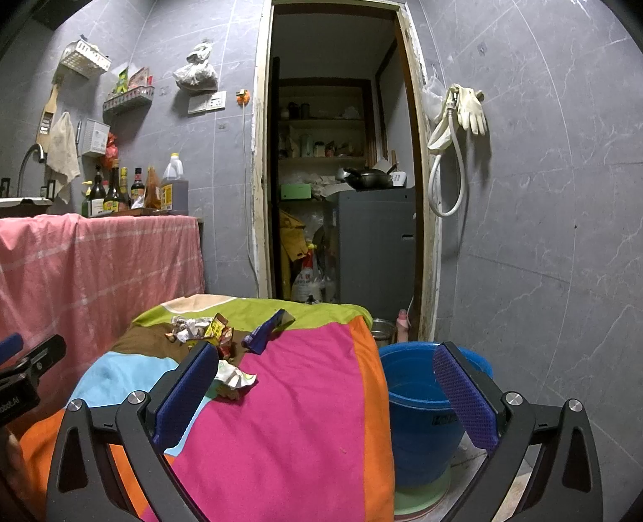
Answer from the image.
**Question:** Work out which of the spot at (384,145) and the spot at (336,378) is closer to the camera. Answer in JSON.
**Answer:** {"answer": "spot at (336,378)"}

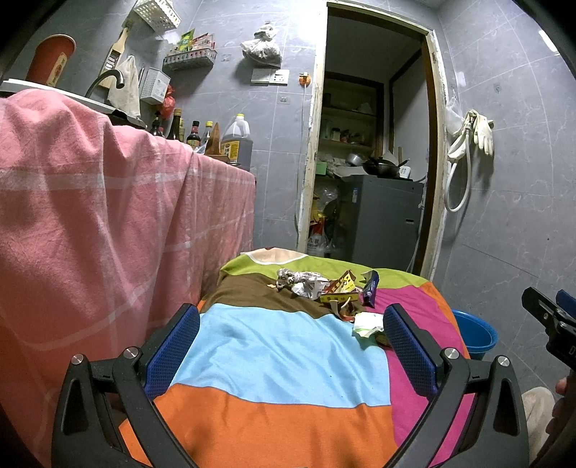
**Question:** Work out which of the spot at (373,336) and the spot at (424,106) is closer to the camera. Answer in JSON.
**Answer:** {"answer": "spot at (373,336)"}

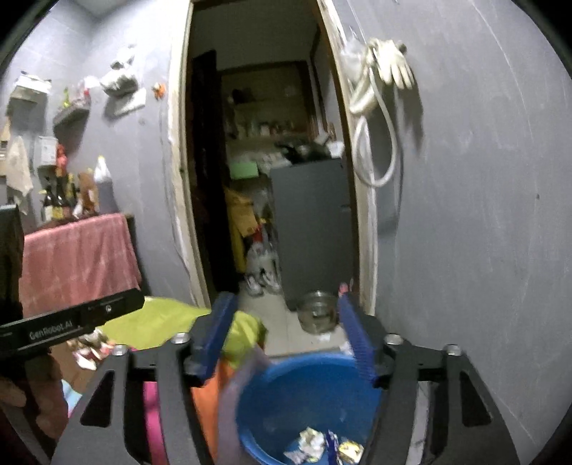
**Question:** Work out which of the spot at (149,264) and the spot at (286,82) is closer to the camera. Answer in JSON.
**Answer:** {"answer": "spot at (149,264)"}

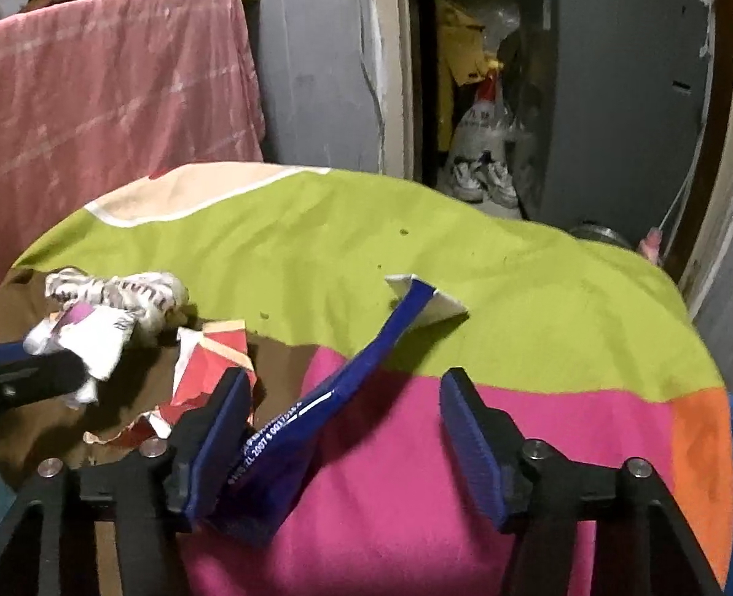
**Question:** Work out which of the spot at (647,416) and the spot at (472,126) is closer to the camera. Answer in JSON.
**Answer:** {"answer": "spot at (647,416)"}

